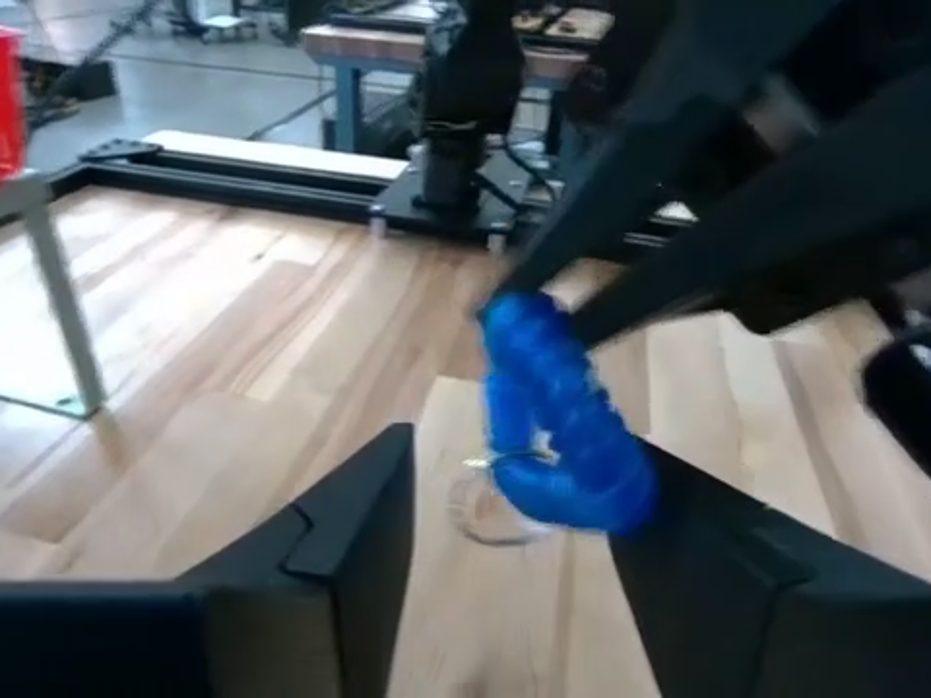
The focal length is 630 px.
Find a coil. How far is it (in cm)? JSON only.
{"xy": [561, 415], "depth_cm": 8.0}
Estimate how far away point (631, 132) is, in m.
0.098
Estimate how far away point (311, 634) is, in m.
0.052
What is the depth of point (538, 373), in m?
0.081
